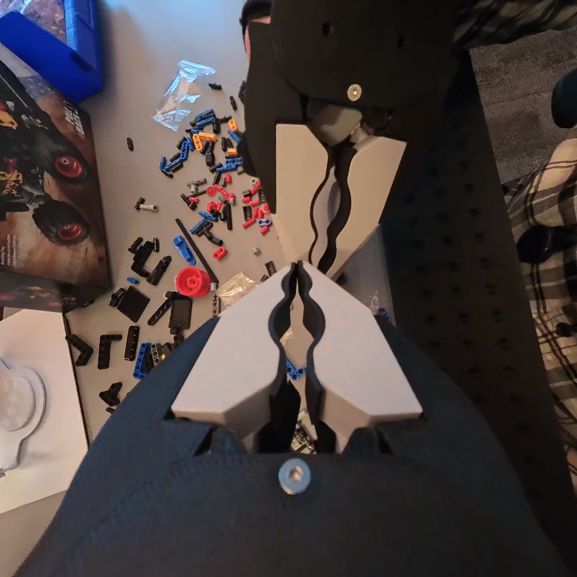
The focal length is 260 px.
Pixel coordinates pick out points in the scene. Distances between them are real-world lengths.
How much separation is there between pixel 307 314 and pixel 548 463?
0.223 metres

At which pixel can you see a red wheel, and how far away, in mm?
(192, 281), 287 mm

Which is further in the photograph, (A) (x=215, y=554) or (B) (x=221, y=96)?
(B) (x=221, y=96)

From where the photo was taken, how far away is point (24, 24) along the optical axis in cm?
29.1

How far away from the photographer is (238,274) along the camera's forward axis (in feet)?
0.919

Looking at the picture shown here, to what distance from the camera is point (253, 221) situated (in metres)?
0.286

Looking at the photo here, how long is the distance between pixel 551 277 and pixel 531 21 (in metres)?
0.200

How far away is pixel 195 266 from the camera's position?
0.302m

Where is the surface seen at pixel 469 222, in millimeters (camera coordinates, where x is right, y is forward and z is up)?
(151, 216, 55)

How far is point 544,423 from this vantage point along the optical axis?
18.3 cm

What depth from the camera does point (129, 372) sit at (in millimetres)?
303

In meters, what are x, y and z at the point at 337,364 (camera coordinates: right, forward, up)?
(0.014, 0.075, -0.022)

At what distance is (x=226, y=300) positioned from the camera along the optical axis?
28.1 cm

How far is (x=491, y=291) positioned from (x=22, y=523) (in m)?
0.551

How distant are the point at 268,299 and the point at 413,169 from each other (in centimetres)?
10.0

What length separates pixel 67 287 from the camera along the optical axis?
28.0cm

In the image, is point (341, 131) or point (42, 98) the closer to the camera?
point (341, 131)

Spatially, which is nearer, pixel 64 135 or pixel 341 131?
pixel 341 131
